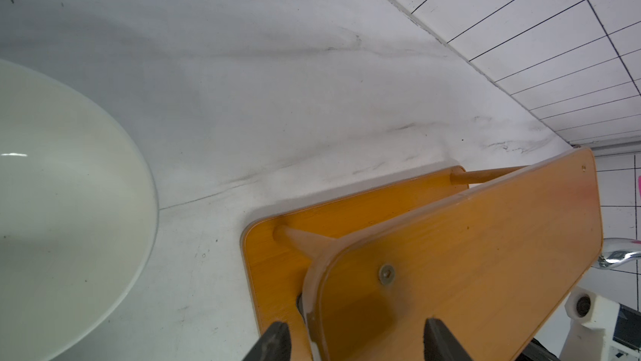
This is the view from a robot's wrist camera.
**Quick one: is the plain white bowl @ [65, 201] leftward of the tool tip? (Y/N)**
Y

**how far forward along the gripper's pointing direction is the plain white bowl relative to the finger tips
Give it in m.**
0.067 meters

**Teleop check: in the wrist view, should I jog up or down to line up with the plain white bowl, and how far, in m?**
up by 0.014 meters

